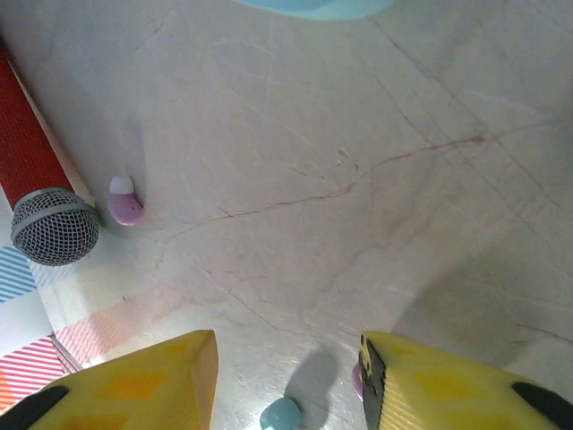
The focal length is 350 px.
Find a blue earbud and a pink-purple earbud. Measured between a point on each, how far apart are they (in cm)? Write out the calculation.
Blue earbud: at (280, 415), depth ~ 14.9 cm
Pink-purple earbud: at (124, 206), depth ~ 19.1 cm
Gap in the image plane ~ 12.4 cm
Depth gap = 19.1 - 14.9 = 4.2 cm
Straight-line distance = sqrt(gap in the image plane**2 + depth gap**2) = sqrt(12.4**2 + 4.2**2) = 13.1 cm
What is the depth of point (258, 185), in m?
0.128
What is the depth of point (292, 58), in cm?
10.2
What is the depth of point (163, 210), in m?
0.184
